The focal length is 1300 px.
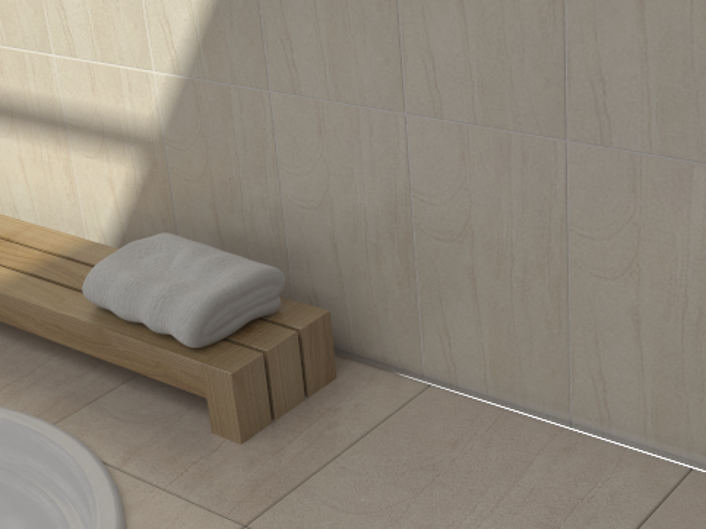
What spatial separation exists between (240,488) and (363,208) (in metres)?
0.54

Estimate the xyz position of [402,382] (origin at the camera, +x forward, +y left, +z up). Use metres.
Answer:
(2.35, -0.09, -0.21)

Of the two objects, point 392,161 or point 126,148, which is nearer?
point 392,161

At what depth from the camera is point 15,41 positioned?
275cm

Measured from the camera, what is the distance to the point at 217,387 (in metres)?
2.18

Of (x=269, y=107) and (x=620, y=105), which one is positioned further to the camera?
(x=269, y=107)

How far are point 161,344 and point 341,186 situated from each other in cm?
42

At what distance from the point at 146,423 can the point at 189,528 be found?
0.34m

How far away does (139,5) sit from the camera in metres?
2.46

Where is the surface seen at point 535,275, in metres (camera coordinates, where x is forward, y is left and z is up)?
(2.10, -0.30, -0.02)

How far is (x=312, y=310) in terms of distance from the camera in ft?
7.64

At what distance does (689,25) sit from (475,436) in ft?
2.53

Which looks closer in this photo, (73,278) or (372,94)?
(372,94)

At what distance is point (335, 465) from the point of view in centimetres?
212

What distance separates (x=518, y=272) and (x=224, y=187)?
0.66 meters

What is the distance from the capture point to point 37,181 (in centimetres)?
289

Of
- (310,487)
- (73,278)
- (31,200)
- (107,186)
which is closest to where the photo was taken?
(310,487)

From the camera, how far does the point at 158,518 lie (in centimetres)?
203

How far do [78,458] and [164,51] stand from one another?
79 centimetres

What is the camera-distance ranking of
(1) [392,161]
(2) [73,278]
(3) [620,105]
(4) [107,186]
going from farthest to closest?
(4) [107,186], (2) [73,278], (1) [392,161], (3) [620,105]

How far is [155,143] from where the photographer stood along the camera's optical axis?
8.47 ft

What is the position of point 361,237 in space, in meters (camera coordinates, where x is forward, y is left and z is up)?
(2.32, -0.02, 0.05)

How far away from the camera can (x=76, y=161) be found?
9.10ft
